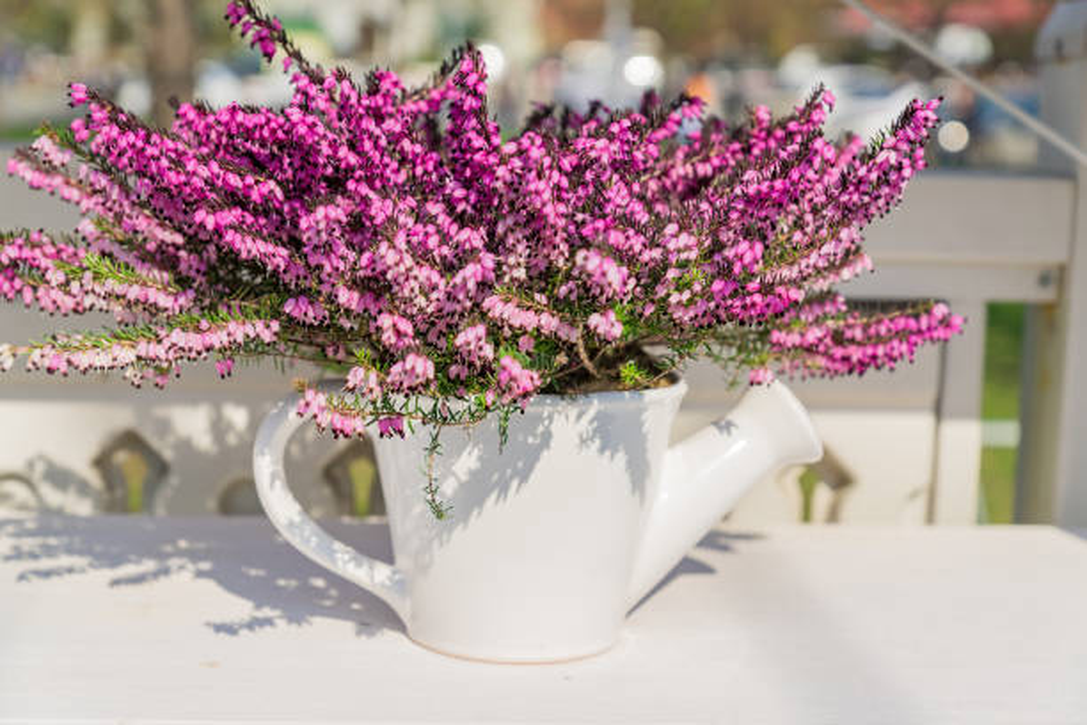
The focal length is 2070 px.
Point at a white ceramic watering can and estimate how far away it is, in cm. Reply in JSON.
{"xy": [547, 516], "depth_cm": 76.4}
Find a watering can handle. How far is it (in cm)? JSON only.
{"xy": [306, 525], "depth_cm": 79.1}
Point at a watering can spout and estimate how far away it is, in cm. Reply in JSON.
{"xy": [720, 475], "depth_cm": 81.6}
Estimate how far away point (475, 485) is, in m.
0.761
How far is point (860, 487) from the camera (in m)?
1.049
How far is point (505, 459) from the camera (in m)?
0.757
